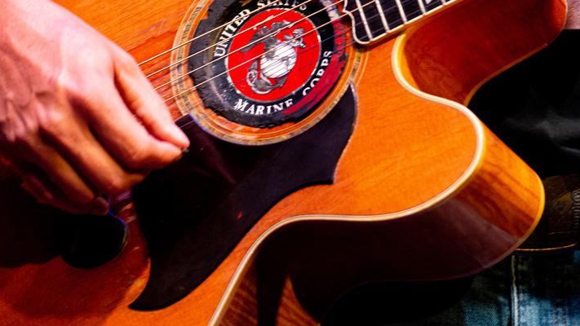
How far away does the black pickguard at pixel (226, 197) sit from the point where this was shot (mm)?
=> The camera is 478 millimetres from the black pickguard at pixel (226, 197).
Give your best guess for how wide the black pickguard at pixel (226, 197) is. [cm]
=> roughly 8 centimetres
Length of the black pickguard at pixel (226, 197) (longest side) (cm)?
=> 18 centimetres, roughly.
